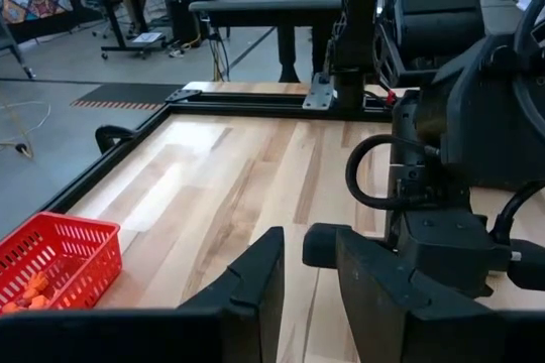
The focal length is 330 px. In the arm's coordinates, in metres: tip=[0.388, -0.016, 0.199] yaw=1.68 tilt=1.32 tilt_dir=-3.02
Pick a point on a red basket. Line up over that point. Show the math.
Red basket: at (64, 246)
Where the gripper would land: below the picture
Gap right in the picture ≈ -0.270 m
Gap up in the picture ≈ 0.187 m
Picture right, in the arm's axes = (cos(yaw), sin(yaw)) = (cos(1.68), sin(1.68)) = (-0.109, 0.994)
Picture up, in the arm's axes = (-sin(yaw), cos(yaw)) = (-0.994, -0.109)
Move = gap right * picture right + gap up * picture up = -0.270 * (-0.109, 0.994) + 0.187 * (-0.994, -0.109) = (-0.156, -0.289) m
Goal = tip + move = (0.388, -0.016) + (-0.156, -0.289) = (0.232, -0.305) m
Distance to move = sqrt((-0.156)^2 + (-0.289)^2) = 0.328 m
Already lined up (within 0.02 m)? 0.328 >= 0.02, so no
